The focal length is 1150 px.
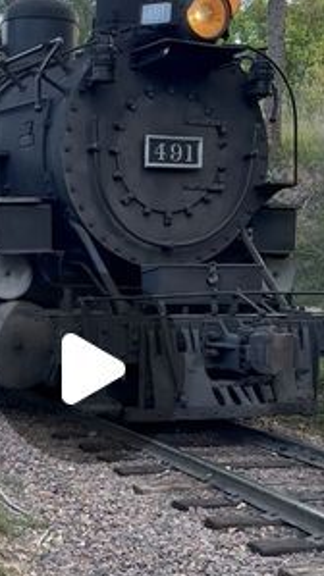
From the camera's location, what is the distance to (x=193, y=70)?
8.90 metres

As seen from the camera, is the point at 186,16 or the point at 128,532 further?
the point at 186,16

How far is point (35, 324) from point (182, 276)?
1.29 metres

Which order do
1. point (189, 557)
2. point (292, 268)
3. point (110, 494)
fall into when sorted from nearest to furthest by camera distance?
point (189, 557)
point (110, 494)
point (292, 268)

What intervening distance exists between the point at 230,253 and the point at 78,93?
1.97 metres

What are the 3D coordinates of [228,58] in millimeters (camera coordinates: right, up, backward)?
(501, 1743, -8966)

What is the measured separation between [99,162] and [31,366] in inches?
63.6

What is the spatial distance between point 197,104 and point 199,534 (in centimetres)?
414

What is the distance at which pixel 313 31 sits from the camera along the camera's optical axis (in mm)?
20453

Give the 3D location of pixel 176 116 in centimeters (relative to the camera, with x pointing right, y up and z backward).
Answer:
(11, 130, -890)

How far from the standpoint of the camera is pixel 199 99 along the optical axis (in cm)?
903

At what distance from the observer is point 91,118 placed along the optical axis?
8.50 metres

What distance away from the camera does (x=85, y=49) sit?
8736mm

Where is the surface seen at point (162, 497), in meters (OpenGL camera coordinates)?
(0.01, -1.22, -6.63)

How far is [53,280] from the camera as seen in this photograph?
884cm

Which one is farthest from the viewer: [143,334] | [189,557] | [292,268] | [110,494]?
[292,268]

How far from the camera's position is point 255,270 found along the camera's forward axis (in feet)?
29.6

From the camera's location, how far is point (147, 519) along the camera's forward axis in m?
6.13

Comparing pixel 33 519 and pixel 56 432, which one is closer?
pixel 33 519

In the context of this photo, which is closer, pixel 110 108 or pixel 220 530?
pixel 220 530

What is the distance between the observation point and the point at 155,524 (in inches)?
236

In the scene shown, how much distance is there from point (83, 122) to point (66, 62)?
29.0 inches

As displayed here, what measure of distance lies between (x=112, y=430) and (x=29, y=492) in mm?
1892
